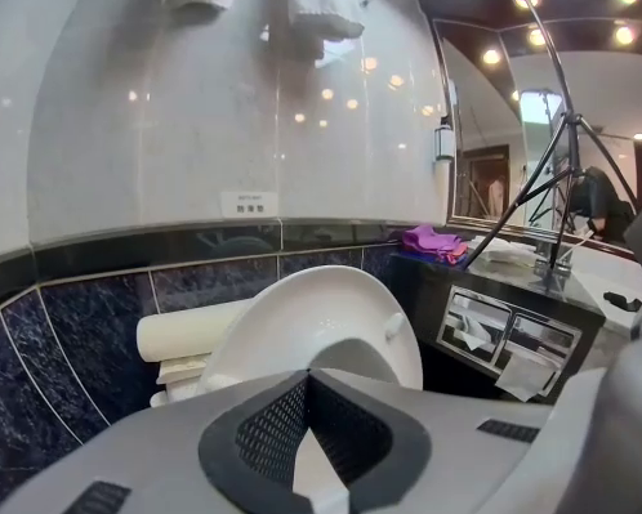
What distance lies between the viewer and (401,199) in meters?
0.546

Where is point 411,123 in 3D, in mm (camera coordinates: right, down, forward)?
(284, -414, 521)

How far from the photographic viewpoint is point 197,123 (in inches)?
9.68

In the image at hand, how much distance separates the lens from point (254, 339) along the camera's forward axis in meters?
0.162

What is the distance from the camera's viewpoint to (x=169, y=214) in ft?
0.829

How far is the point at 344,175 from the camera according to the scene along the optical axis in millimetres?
421

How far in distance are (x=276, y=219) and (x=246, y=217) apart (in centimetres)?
5.6

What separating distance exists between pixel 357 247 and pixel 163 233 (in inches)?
16.14

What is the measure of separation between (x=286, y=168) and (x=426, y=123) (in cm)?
55.3

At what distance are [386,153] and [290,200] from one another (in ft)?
1.002

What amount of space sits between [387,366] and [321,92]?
0.499 m

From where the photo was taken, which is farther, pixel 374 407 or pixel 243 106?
pixel 243 106

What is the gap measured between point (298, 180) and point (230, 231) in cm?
16.0

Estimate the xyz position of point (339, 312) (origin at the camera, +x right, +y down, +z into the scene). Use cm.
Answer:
(2.0, 5.8, 19.9)

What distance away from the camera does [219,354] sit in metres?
0.145

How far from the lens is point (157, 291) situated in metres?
0.259

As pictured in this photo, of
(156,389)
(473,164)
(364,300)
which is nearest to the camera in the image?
(364,300)

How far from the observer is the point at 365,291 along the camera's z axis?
0.215 m

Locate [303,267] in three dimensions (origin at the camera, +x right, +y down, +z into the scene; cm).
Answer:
(-3.7, 2.2, 40.8)

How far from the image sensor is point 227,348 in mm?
149

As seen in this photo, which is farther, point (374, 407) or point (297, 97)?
point (297, 97)

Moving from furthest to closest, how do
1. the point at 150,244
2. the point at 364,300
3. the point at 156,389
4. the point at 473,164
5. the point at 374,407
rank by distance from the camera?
1. the point at 473,164
2. the point at 156,389
3. the point at 150,244
4. the point at 364,300
5. the point at 374,407

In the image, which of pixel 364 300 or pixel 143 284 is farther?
pixel 143 284
